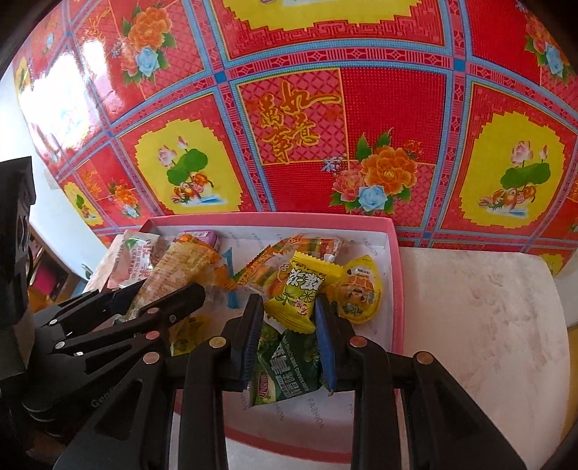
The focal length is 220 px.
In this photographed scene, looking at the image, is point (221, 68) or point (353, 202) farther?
point (353, 202)

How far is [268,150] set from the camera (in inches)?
5.95

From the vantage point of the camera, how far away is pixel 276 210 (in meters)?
0.199

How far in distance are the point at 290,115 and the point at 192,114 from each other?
76mm

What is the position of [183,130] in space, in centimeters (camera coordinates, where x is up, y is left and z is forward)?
(9.0, 8.5, 14.7)

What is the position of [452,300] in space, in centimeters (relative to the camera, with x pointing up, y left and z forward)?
(-4.7, -13.0, 13.8)

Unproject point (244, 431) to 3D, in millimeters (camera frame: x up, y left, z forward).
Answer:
(-129, 31, 108)

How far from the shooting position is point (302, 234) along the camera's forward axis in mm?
189

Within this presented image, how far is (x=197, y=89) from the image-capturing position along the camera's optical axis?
4.67 inches

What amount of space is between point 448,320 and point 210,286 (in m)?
0.192

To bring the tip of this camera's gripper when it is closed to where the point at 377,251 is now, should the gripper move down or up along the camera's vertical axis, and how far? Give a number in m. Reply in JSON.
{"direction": "up", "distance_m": 0.029}

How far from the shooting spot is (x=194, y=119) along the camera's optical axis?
0.139m

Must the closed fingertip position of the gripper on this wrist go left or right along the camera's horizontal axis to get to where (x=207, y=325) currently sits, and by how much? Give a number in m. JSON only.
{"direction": "left", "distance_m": 0.069}

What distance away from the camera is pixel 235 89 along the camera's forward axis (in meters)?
0.117

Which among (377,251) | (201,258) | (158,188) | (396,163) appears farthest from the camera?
(158,188)

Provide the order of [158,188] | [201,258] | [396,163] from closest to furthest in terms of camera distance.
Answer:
[396,163] < [201,258] < [158,188]

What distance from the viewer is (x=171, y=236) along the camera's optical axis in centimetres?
25.5

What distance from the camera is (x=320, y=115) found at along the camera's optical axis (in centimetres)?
12.3

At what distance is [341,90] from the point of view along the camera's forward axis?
0.106 meters

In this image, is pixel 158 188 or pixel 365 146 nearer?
pixel 365 146

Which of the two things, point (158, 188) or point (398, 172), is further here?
point (158, 188)

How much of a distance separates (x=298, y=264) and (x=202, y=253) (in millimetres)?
80

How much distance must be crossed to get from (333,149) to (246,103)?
0.067 meters

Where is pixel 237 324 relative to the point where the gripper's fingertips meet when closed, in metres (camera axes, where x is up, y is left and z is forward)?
(0.001, 0.024, -0.039)

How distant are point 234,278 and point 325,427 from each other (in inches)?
5.19

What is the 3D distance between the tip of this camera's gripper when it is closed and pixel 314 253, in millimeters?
51

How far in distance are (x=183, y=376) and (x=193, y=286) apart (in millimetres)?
84
